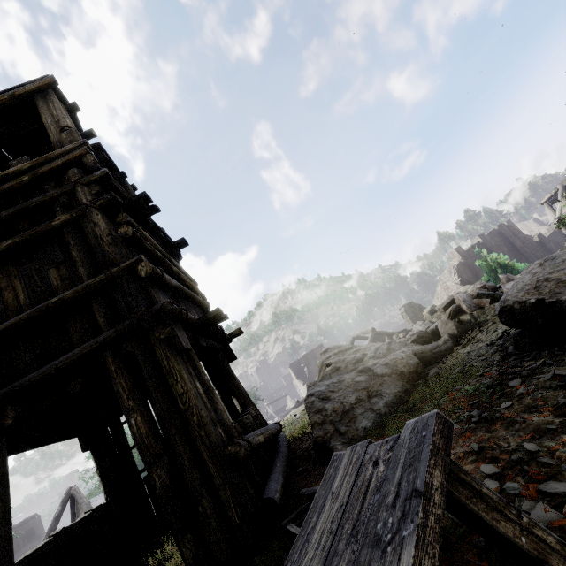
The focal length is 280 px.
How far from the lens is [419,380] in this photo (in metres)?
5.03

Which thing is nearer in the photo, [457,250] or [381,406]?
[381,406]

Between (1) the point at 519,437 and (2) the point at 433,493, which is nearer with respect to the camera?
(2) the point at 433,493

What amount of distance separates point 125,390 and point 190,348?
35.6 inches

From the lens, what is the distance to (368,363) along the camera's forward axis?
6.12 m

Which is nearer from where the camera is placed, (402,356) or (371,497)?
(371,497)

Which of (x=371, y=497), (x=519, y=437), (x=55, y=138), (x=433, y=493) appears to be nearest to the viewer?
(x=433, y=493)

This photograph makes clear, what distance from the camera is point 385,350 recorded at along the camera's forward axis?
640 centimetres

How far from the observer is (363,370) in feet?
18.9

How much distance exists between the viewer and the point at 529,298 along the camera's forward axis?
3.37 metres

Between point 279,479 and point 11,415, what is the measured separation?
3407mm

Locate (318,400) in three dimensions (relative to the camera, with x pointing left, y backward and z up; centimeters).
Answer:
(-63, -498, -206)

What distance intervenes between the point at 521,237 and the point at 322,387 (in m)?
49.3

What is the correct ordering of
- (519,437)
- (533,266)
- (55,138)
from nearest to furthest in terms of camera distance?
(519,437) < (533,266) < (55,138)

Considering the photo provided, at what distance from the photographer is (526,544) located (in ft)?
3.70

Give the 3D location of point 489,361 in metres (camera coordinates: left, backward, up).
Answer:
(-3.00, -4.11, -1.14)

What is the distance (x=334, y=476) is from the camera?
2.14 m

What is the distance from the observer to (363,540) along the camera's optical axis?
1186mm

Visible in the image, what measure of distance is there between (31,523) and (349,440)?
45.5 m

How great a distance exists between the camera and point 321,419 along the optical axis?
4609 millimetres

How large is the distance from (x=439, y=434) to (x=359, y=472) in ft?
2.25

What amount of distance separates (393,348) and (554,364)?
3.60 metres

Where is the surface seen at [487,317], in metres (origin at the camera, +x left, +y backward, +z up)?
(-4.76, -6.58, -0.79)
